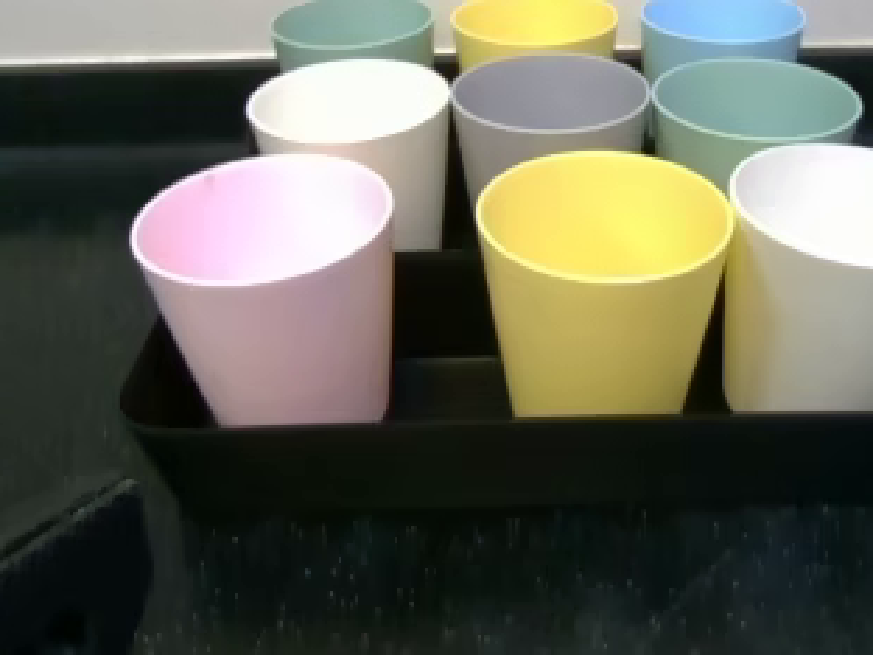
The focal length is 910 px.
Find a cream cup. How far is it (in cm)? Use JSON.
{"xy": [854, 278], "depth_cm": 24.7}
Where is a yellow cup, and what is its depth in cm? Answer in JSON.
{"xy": [608, 284], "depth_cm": 24.0}
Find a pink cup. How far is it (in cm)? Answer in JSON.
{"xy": [264, 286], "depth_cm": 24.3}
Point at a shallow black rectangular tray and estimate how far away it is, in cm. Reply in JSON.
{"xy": [552, 457], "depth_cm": 27.4}
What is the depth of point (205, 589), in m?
0.268
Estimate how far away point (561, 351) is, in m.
0.261
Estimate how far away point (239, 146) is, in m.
0.506
